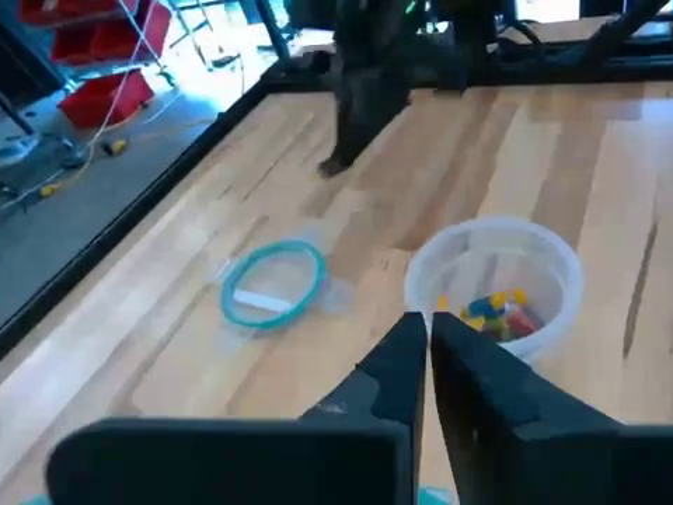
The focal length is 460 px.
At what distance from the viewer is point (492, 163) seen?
49.9 centimetres

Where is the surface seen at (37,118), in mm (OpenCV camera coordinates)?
(-1734, -779, 2781)

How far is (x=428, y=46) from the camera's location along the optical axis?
15.09 inches

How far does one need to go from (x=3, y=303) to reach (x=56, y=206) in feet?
1.953

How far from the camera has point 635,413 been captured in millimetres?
280

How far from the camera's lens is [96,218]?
6.501 feet

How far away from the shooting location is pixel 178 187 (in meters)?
0.691

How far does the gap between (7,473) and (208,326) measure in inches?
8.07

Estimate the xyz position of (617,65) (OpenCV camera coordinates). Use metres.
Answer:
(0.338, -0.225, 0.517)

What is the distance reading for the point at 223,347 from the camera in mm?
445

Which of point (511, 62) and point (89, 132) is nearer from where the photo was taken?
point (511, 62)

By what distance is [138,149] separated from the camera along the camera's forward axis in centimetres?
238.6

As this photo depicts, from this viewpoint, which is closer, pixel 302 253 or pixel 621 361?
pixel 621 361

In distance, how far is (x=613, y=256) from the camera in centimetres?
36.5

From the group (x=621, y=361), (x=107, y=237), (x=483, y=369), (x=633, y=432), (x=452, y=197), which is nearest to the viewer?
(x=633, y=432)

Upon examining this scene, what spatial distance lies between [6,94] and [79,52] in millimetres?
461

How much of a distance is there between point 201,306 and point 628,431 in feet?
1.611

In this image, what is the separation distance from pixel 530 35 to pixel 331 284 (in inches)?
16.53

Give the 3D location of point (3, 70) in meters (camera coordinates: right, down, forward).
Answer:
(-1.819, -0.996, 2.641)

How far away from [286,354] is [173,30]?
10.478ft

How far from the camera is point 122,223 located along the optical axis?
2.092ft

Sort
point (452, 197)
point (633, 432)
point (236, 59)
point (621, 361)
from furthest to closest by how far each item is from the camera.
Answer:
1. point (236, 59)
2. point (452, 197)
3. point (621, 361)
4. point (633, 432)
